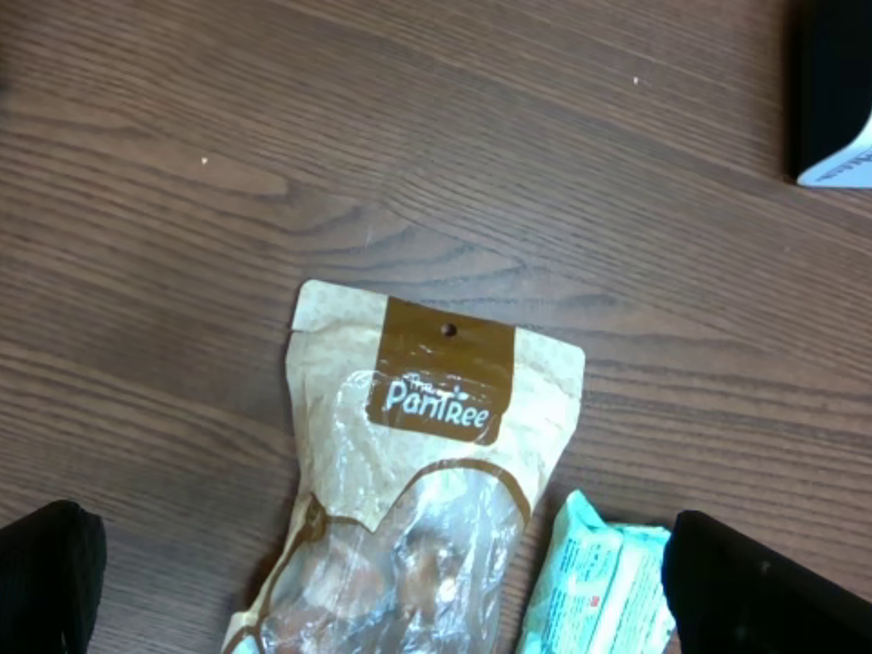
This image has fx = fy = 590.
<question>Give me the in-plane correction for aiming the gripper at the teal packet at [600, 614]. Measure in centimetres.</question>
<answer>Right: 11.0 centimeters, then down: 18.2 centimeters</answer>
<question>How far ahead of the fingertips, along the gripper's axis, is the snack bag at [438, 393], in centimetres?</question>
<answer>Approximately 17.1 centimeters</answer>
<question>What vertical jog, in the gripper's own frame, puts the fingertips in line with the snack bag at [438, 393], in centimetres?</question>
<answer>Down: 8.1 centimeters</answer>
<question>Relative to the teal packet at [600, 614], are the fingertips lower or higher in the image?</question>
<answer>Higher</answer>
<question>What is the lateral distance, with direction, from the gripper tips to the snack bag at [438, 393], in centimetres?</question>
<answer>Right: 3.0 centimeters</answer>
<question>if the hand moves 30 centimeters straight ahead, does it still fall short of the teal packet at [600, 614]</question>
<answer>No</answer>
